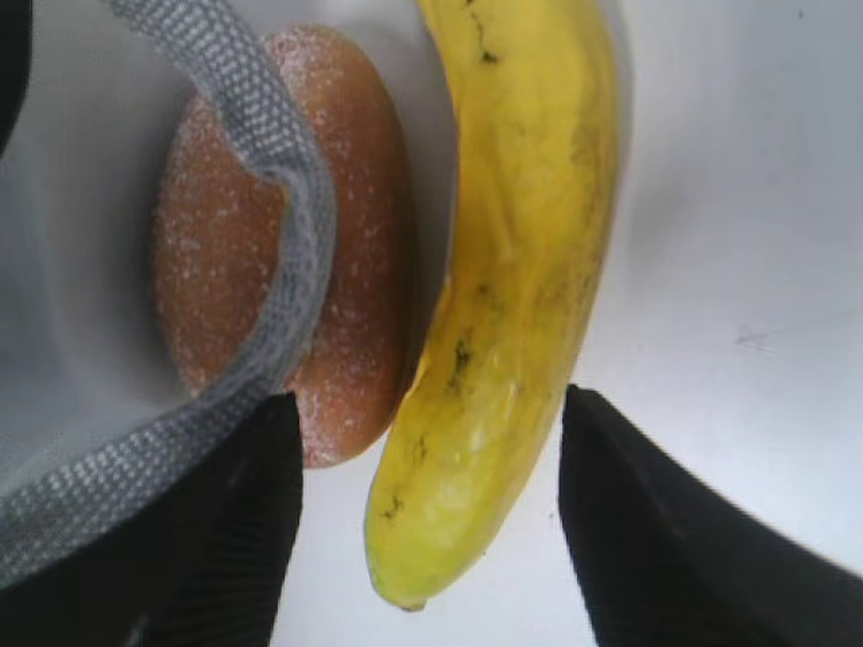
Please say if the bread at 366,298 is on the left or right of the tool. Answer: Left.
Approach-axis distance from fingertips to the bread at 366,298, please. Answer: 44 millimeters.
